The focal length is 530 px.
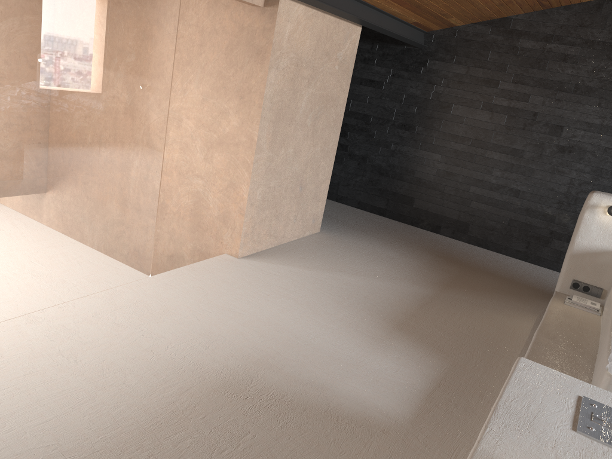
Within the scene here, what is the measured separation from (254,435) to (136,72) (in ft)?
7.19

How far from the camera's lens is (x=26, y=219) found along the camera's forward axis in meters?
2.88

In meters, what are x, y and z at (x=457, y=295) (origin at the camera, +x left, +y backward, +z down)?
(-1.33, -4.67, 0.59)

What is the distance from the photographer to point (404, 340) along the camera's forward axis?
365cm

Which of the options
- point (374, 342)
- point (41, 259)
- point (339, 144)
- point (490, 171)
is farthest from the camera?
point (339, 144)

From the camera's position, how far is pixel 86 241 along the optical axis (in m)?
3.27

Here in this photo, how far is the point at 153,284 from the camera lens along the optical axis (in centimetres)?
374

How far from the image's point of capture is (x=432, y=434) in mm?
2712

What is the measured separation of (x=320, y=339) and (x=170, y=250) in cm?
207

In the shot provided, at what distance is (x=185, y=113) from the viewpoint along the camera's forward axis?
4.57m

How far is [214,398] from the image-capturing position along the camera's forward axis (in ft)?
8.70

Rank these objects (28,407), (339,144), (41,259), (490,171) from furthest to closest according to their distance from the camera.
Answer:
(339,144), (490,171), (41,259), (28,407)

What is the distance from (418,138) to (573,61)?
6.00 ft

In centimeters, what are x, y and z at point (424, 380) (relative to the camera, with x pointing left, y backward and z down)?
(-71, -320, 92)

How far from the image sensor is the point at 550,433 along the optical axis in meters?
1.89

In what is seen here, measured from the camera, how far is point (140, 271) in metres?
3.76

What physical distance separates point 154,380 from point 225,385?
36 cm

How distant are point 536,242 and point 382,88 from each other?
260cm

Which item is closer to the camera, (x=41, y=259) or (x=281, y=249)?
(x=41, y=259)

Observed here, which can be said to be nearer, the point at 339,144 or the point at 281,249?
the point at 281,249

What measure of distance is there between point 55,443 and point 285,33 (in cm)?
320

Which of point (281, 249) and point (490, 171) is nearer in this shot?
point (281, 249)

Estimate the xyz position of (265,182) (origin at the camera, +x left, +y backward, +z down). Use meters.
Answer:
(0.35, -4.52, -0.39)
